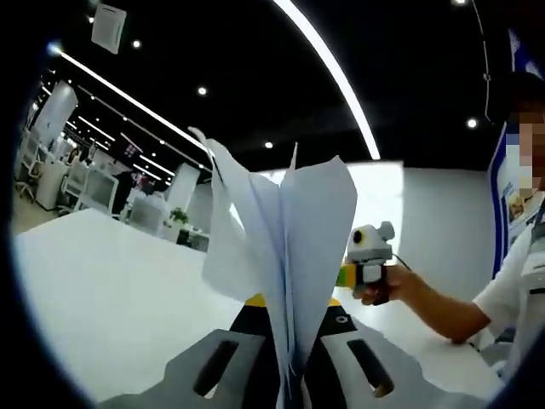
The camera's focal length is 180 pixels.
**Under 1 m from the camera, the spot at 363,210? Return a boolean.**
false

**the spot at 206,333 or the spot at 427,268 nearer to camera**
the spot at 206,333

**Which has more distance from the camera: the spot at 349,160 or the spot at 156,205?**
the spot at 349,160

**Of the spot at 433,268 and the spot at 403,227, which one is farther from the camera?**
the spot at 403,227

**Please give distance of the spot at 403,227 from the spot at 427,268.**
0.71 m

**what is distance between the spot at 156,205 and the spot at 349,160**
3.30 m

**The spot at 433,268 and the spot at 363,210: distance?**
1.45 m

